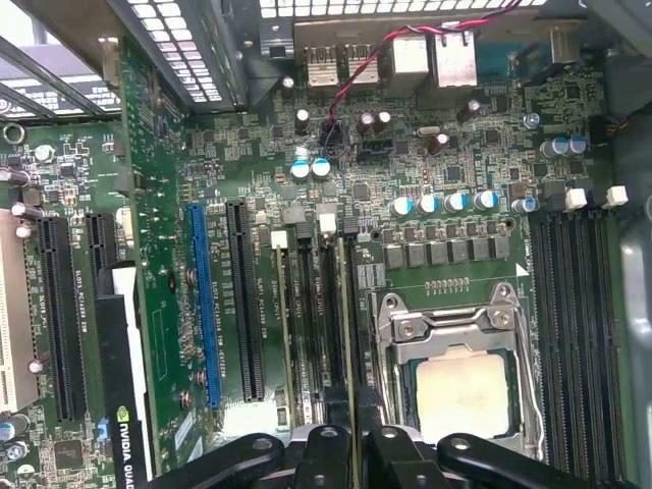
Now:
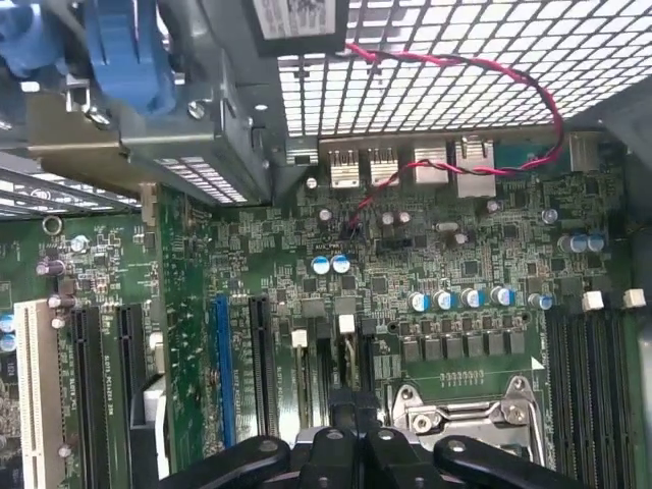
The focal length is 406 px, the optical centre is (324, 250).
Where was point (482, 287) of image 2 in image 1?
[465, 193]
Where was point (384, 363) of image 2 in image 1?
[368, 272]
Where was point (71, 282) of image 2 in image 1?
[37, 194]
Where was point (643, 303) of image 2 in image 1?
[626, 200]
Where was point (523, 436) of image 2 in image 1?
[508, 340]
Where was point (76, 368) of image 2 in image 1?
[45, 278]
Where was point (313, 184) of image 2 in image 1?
[290, 84]
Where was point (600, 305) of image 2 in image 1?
[583, 202]
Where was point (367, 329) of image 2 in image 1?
[349, 229]
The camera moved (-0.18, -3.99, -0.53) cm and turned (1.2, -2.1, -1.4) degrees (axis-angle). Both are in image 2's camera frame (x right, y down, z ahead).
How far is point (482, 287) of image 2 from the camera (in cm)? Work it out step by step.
Same point in image 1: (465, 193)
Lens distortion: small
Corrected for the turn = (465, 193) rotated by (-1.2, 2.1, 1.4) degrees = (483, 205)
Parallax in y = 205 - 287 = -82 px
Pixels from centre = 205 - 250 = -45 px
Depth = (focal length * move down - pixels from centre * move ahead) / parallax = (406 * (-3.99) - (-45) * (-0.53)) / (-82) = (-1619.94 - 23.85) / (-82) = -1643.79 / (-82) = 20.0 cm
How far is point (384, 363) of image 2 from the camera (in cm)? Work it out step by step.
Same point in image 1: (368, 272)
Lens distortion: small
Corrected for the turn = (368, 272) rotated by (-1.2, 2.1, 1.4) degrees = (383, 282)
Parallax in y = 282 - 363 = -81 px
Pixels from centre = 282 - 250 = 32 px
Depth = (focal length * move down - pixels from centre * move ahead) / parallax = (406 * (-3.99) - 32 * (-0.53)) / (-81) = (-1619.94 - (-16.96)) / (-81) = -1602.98 / (-81) = 19.8 cm
